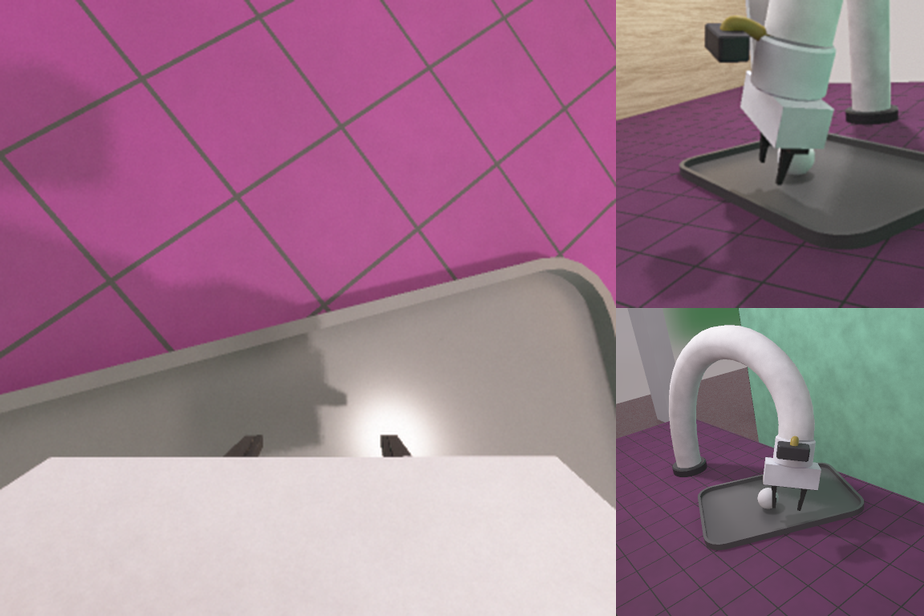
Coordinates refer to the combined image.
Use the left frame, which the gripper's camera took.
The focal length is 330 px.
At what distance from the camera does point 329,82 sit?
0.157 m

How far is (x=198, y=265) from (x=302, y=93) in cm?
9.2

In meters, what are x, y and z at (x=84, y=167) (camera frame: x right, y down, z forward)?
(-0.086, -0.054, 0.141)

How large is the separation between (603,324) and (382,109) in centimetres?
15.9

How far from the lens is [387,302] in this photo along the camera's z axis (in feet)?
0.458

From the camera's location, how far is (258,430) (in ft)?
0.456

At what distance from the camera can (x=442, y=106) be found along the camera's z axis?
164 mm

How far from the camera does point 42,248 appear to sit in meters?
0.137

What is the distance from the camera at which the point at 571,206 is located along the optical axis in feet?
0.560

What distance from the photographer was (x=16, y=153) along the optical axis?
0.454 ft

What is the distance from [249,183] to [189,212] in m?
0.028

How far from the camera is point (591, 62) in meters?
0.180

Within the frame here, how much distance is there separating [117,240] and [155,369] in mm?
55

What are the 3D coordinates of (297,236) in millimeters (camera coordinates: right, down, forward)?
(-3, -31, 150)

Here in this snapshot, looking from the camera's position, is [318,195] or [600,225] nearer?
[318,195]

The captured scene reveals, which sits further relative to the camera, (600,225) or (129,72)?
(600,225)
